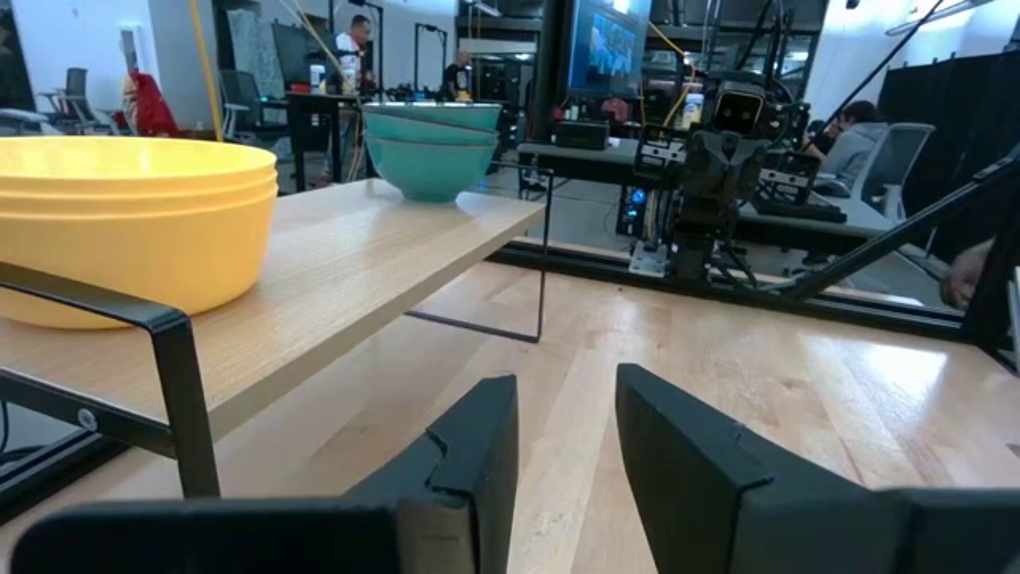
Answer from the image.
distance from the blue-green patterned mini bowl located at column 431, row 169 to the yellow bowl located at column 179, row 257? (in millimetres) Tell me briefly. About 260 mm.
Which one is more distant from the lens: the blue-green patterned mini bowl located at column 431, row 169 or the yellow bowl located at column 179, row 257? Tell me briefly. The blue-green patterned mini bowl, I'd say.
